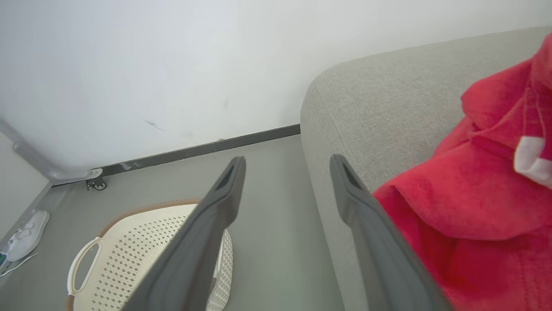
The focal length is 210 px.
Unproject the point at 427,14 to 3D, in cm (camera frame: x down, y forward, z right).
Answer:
(-38.8, 57.3, 42.5)

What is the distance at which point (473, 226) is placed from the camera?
11.6 centimetres

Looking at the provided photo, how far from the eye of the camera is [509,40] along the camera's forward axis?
12.53 inches

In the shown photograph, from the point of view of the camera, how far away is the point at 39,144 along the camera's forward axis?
27.83 inches

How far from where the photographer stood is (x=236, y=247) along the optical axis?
54.6 centimetres

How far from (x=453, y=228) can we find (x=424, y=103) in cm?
18.0

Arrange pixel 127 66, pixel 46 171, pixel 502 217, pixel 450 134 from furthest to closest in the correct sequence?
1. pixel 46 171
2. pixel 127 66
3. pixel 450 134
4. pixel 502 217

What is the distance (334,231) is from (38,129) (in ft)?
3.178

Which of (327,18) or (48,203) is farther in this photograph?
(48,203)

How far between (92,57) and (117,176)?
46.9 centimetres

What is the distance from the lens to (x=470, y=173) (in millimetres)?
122

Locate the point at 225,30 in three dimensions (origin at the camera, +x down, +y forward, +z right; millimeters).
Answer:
(-320, 552, -130)

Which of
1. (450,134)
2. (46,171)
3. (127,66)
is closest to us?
(450,134)

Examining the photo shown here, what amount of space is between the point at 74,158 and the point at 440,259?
1.069 m

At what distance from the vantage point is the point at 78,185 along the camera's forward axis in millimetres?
838

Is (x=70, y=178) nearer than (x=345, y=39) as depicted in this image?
No

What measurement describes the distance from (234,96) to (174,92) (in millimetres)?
183

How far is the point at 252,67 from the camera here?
0.627 meters

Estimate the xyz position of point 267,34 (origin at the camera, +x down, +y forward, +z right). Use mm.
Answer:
(-321, 571, -21)

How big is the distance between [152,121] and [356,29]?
692mm

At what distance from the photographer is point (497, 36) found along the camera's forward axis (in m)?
0.341

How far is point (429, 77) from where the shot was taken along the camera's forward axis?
0.283m

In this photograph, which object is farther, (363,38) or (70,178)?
(70,178)
